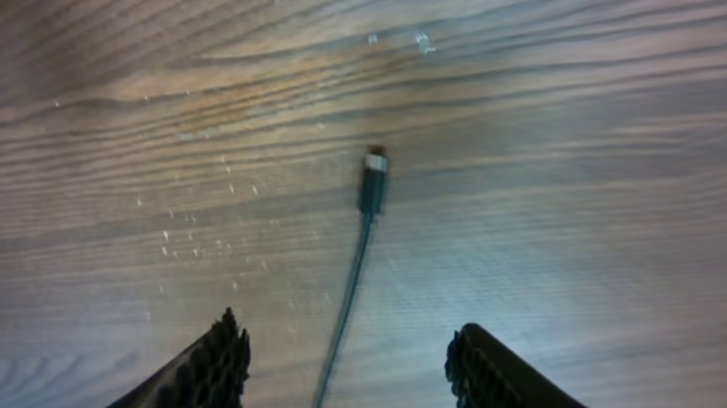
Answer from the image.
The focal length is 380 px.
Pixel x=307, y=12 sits 6.3in from the camera.
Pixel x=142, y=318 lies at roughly 9.4in from the camera.
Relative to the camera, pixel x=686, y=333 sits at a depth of 6.9in.
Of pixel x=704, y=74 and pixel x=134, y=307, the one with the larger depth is pixel x=134, y=307.
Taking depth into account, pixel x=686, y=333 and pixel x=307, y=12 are 8.8in apart.
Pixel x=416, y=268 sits 7.5in from the camera.
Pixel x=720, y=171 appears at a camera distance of 6.0in.
